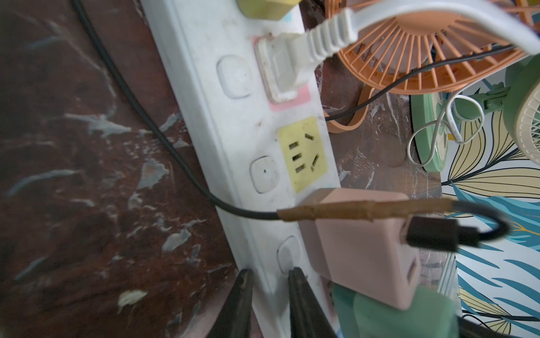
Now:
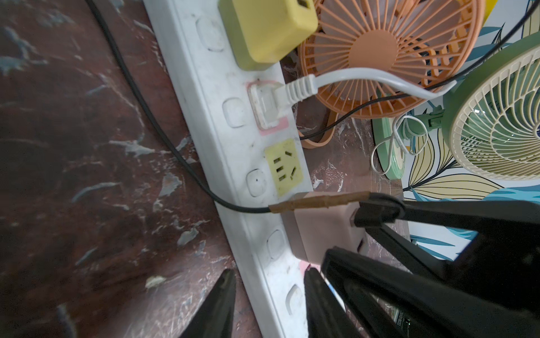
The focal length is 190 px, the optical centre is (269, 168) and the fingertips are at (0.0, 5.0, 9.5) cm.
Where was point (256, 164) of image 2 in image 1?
[265, 150]
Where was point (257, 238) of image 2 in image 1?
[263, 248]
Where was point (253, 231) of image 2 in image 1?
[259, 239]
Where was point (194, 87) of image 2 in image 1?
[175, 37]
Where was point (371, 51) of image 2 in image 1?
out of view
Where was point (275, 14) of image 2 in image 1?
out of view
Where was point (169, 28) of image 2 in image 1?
out of view
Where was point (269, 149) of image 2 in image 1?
[283, 129]
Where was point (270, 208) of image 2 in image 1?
[280, 215]
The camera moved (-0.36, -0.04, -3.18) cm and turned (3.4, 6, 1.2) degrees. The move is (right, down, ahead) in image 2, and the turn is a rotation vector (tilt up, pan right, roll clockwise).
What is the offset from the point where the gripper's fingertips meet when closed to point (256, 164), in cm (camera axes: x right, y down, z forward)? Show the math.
In image 1: (265, 150)
Lens distortion: small
Corrected for the turn = (265, 150) rotated by (-3.4, -6, -1.2) degrees = (245, 162)
Shift in x = 245 - 256 = -11 px
Pixels from centre = 245 - 269 = -24 px
Depth = (focal length * move right - pixels from centre * move ahead) / shift = (190 * (-0.36) - (-24) * (-3.18)) / (-11) = (-68.4 - 76.32) / (-11) = -144.72 / (-11) = 13.2 cm
Right of the camera = (x - centre x) * depth / focal length = (256 - 269) * 13.2 / 190 = -0.9 cm
Down from the camera = (y - centre y) * depth / focal length = (164 - 168) * 13.2 / 190 = -0.3 cm
Offset = (right, down, depth) - fingertips = (-0.9, -0.3, 13.2) - (0.0, 5.0, 9.5) = (-0.9, -5.3, 3.7) cm
Between the fingers? no
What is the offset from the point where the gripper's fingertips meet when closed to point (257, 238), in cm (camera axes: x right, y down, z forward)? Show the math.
In image 1: (263, 248)
Lens distortion: small
Corrected for the turn = (263, 248) rotated by (-3.4, -6, -1.2) degrees = (244, 263)
Shift in y = 263 - 238 = 25 px
Pixels from centre = 263 - 168 = 95 px
Depth = (focal length * move down - pixels from centre * move ahead) / shift = (190 * (-0.04) - 95 * (-3.18)) / 25 = (-7.6 - (-302.1)) / 25 = 294.5 / 25 = 11.8 cm
Right of the camera ≈ -0.7 cm
Down from the camera ≈ 4.1 cm
Offset = (right, down, depth) - fingertips = (-0.7, 4.1, 11.8) - (0.0, 5.0, 9.5) = (-0.7, -0.9, 2.3) cm
Between the fingers? no
